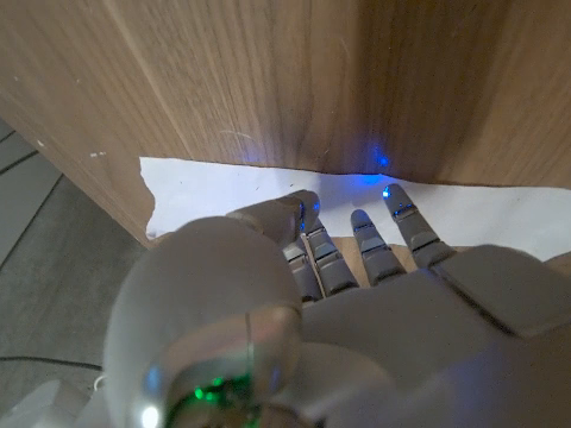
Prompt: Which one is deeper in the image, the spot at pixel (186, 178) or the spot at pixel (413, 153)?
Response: spot at pixel (186, 178)

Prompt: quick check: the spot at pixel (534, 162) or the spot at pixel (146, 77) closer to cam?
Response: spot at pixel (146, 77)

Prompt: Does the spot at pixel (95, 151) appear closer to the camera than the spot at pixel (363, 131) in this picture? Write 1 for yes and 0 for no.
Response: 0

